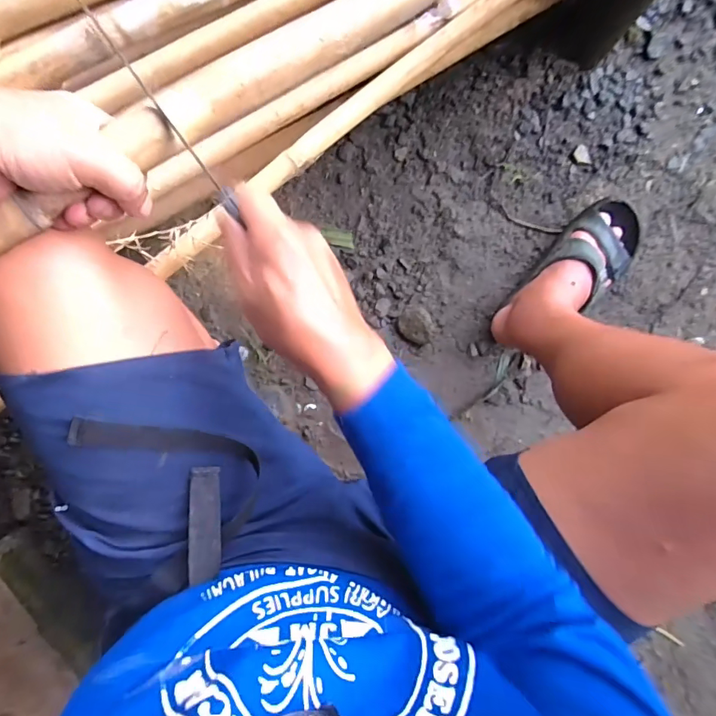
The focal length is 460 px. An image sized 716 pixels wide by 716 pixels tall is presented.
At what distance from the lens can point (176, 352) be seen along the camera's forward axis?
383mm

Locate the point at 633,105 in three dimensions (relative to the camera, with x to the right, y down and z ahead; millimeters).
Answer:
(448, -412, 760)

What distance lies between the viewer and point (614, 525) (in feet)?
1.169

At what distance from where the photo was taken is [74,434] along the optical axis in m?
0.335

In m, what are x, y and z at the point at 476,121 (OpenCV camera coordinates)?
(0.190, -0.381, 0.739)

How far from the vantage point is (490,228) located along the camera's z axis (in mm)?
755

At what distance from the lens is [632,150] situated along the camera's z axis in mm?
761

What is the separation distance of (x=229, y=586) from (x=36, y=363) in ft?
0.712

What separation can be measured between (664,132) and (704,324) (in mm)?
322

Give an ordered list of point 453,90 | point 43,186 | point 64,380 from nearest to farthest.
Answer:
point 43,186 < point 64,380 < point 453,90

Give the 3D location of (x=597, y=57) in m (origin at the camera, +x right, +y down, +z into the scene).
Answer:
(0.376, -0.474, 0.731)

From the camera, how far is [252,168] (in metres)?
0.571

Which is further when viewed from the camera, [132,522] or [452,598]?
[132,522]

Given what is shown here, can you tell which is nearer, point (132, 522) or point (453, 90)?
point (132, 522)

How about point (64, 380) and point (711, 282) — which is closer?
point (64, 380)

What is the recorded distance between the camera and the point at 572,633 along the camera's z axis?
0.874 feet

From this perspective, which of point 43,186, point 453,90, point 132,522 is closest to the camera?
point 43,186

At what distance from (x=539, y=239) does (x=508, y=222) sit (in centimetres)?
5.9

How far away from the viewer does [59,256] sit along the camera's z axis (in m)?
0.332

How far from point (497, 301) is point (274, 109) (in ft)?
1.473

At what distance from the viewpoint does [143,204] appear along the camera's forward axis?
32.8 centimetres

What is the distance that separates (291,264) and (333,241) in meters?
0.475

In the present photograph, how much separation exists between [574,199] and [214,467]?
0.693 m
